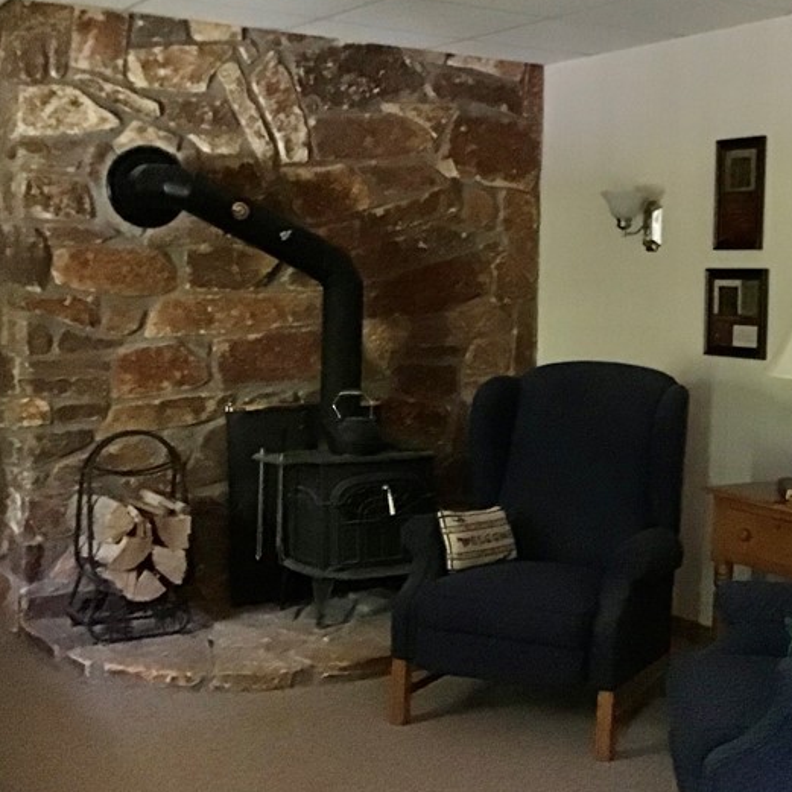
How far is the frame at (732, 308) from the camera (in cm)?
493.3
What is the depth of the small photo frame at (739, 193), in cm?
491.0
